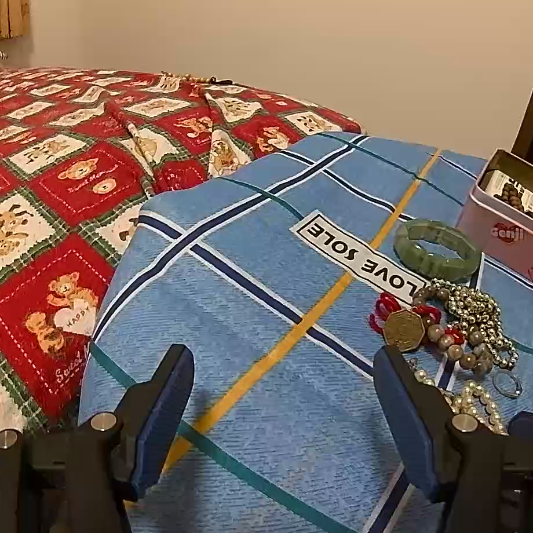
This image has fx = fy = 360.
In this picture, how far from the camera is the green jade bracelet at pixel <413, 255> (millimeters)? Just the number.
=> 226
